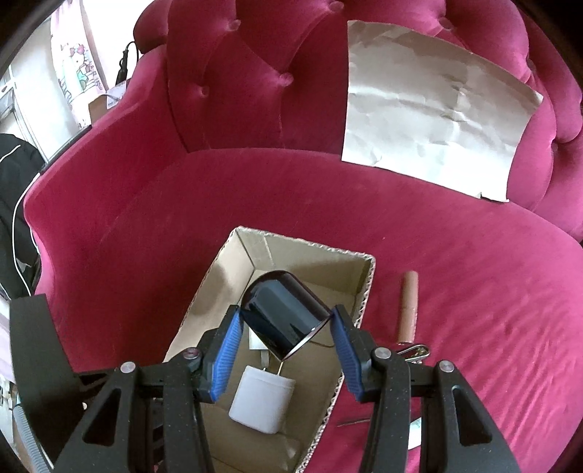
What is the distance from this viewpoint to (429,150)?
27.1 centimetres

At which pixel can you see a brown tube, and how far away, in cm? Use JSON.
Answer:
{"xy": [408, 309], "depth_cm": 18.1}

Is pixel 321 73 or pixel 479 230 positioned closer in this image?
pixel 479 230

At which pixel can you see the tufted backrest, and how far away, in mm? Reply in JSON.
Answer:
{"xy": [237, 73], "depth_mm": 305}

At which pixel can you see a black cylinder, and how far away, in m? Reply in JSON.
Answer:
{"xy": [282, 317], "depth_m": 0.099}

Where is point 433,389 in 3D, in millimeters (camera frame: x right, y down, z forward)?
(52, 49, 56)

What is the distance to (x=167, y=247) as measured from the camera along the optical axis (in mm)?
281

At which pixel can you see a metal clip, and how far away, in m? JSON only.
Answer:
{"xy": [414, 353], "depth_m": 0.165}

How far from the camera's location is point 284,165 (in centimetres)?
34.5

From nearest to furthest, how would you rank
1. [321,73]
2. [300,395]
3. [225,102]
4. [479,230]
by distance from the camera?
1. [300,395]
2. [479,230]
3. [321,73]
4. [225,102]

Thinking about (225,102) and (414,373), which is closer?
(414,373)

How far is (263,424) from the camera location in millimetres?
133

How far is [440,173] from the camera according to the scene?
10.82 inches

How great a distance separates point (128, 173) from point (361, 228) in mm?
449

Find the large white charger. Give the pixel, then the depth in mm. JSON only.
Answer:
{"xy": [261, 398], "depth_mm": 145}

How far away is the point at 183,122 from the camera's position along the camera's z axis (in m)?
0.41

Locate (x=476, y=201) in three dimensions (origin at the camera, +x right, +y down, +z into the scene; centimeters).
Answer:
(29.1, -7.9, 24.9)

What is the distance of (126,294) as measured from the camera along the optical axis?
0.25 meters

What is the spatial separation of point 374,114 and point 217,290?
319mm

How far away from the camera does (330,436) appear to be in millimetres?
142

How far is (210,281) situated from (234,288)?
0.04 metres

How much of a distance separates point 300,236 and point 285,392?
168 mm
